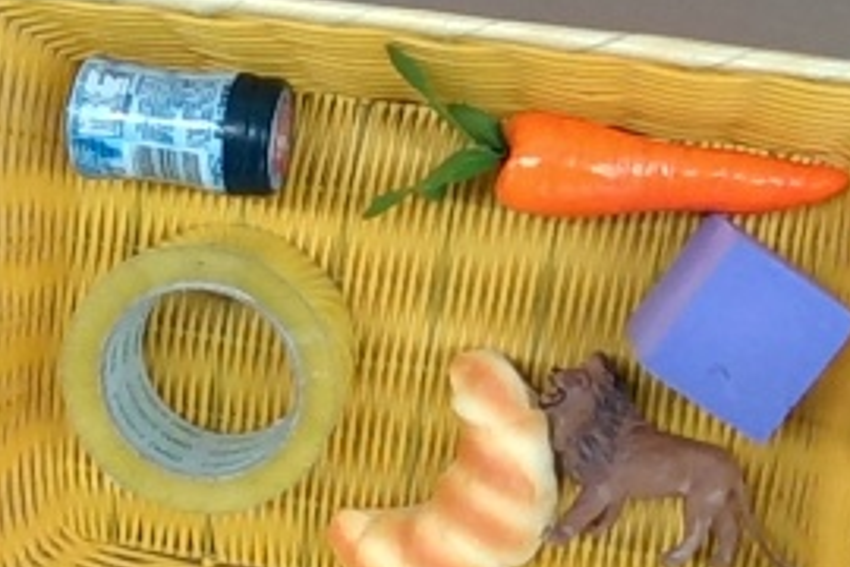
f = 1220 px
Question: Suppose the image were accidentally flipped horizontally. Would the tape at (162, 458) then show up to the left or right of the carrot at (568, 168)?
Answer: Right

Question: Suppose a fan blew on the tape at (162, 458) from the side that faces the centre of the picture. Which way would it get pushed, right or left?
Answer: Left

